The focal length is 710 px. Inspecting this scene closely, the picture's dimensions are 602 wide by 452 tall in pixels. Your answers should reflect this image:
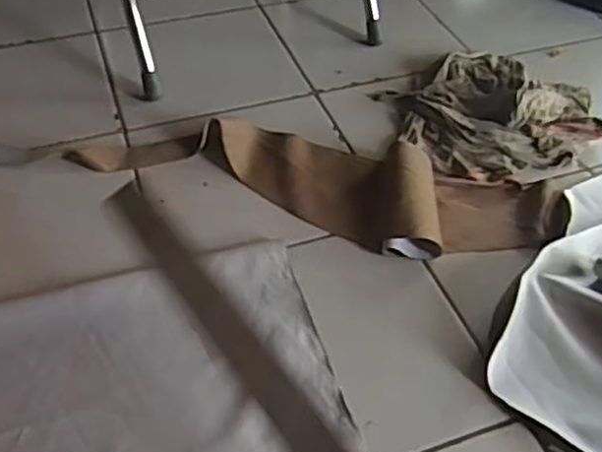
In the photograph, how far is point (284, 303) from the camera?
0.819 m

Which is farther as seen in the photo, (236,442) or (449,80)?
(449,80)

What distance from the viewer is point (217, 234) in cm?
87.3

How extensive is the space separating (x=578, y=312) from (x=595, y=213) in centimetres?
17.9

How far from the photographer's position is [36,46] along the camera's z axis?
1.166 m

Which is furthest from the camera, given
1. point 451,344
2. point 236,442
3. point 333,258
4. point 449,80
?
point 449,80

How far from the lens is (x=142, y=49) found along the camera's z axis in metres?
1.048

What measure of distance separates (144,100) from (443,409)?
63.8 cm

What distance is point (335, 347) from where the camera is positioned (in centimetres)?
78.5

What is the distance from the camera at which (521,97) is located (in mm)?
979

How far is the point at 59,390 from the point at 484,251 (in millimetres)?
507

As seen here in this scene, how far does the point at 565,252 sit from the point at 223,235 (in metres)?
0.413

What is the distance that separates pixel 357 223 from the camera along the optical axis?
0.884 metres

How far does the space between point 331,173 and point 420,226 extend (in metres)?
0.154

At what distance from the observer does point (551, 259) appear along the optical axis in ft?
2.758

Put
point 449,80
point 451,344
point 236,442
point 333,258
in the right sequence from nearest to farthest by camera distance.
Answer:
point 236,442, point 451,344, point 333,258, point 449,80

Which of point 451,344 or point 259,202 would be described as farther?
point 259,202

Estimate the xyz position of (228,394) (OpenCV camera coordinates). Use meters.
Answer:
(-0.072, 0.168, 0.729)

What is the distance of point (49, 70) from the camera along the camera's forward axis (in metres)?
1.130

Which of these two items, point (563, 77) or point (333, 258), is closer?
point (333, 258)

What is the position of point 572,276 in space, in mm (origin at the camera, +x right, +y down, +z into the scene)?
(321, 58, 831)

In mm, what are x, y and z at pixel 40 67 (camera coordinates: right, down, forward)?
(-416, -255, 1134)

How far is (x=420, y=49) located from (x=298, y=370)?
65.0cm
